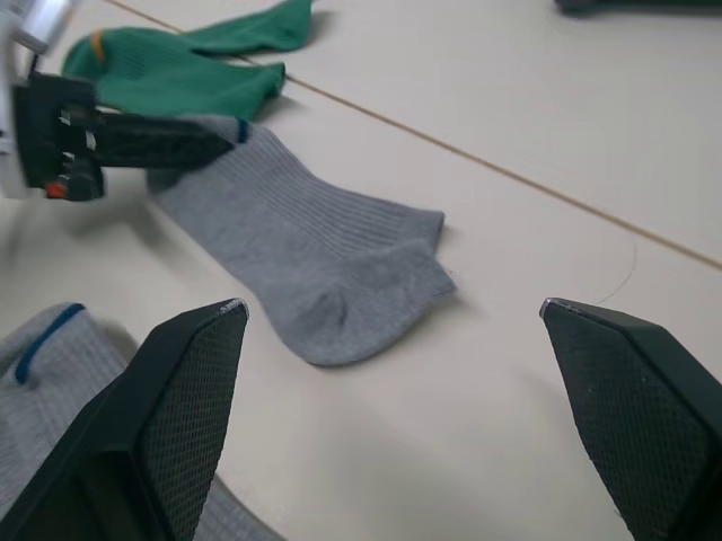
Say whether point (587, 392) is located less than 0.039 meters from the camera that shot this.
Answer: nope
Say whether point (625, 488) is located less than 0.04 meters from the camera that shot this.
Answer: nope
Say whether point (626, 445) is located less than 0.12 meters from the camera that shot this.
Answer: yep
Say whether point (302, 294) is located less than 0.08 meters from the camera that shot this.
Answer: nope
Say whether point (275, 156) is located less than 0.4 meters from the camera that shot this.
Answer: yep
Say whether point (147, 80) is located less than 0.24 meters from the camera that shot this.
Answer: nope
